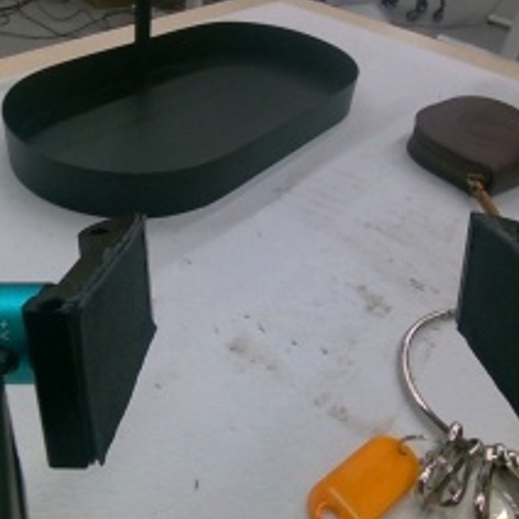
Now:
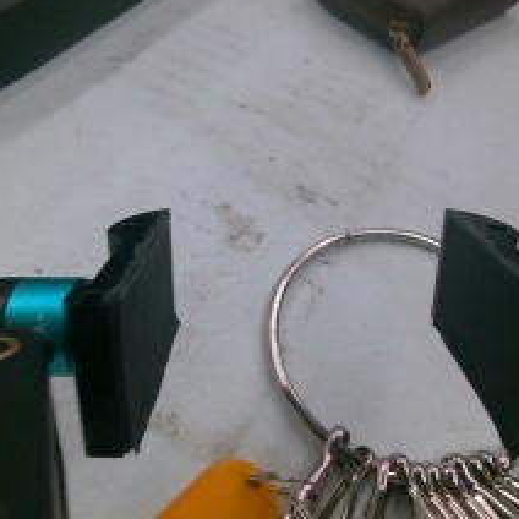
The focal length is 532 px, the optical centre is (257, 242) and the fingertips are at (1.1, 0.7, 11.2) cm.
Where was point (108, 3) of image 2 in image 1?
[273, 154]
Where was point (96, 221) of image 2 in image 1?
[280, 288]
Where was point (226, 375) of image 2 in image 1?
[376, 389]
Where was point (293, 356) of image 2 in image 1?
[419, 382]
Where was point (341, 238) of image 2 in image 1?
[443, 314]
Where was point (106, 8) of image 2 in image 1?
[271, 157]
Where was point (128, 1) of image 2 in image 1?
[283, 153]
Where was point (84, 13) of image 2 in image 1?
[259, 160]
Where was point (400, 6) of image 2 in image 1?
[474, 163]
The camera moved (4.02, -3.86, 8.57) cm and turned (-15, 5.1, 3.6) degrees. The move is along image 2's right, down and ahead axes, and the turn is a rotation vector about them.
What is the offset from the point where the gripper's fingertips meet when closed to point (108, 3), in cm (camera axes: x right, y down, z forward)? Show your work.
Match in image 1: (273, 154)
Lens distortion: small
Without the rotation = (273, 154) rotated by (15, -5.1, -3.6) degrees = (214, 1)
Disparity in x = 214 - 108 = 106 px
Pixels from centre = 214 - 257 = -43 px
Depth = (focal length * move right - pixels from centre * move ahead) / disparity = (532 * 4.02 - (-43) * 8.57) / 106 = (2138.64 - (-368.51)) / 106 = 2507.15 / 106 = 23.7 cm
Right of the camera = (x - centre x) * depth / focal length = (108 - 257) * 23.7 / 532 = -6.6 cm
Down from the camera = (y - centre y) * depth / focal length = (3 - 242) * 23.7 / 532 = -10.6 cm
From the fingertips = (right, down, depth) - fingertips = (-6.6, -10.6, 23.7) - (1.1, 0.7, 11.2) = (-7.7, -11.3, 12.5) cm
Would closing now pinch that exact spot? no
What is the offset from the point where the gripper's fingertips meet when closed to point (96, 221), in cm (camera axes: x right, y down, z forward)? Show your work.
Match in image 1: (280, 288)
Lens distortion: small
Without the rotation = (280, 288) rotated by (15, -5.1, -3.6) degrees = (231, 148)
Disparity in x = 231 - 96 = 135 px
Pixels from centre = 231 - 257 = -26 px
Depth = (focal length * move right - pixels from centre * move ahead) / disparity = (532 * 4.02 - (-26) * 8.57) / 135 = (2138.64 - (-222.82)) / 135 = 2361.46 / 135 = 17.5 cm
Right of the camera = (x - centre x) * depth / focal length = (96 - 257) * 17.5 / 532 = -5.3 cm
Down from the camera = (y - centre y) * depth / focal length = (221 - 242) * 17.5 / 532 = -0.7 cm
From the fingertips = (right, down, depth) - fingertips = (-5.3, -0.7, 17.5) - (1.1, 0.7, 11.2) = (-6.4, -1.4, 6.3) cm
Would closing now pinch that exact spot? no
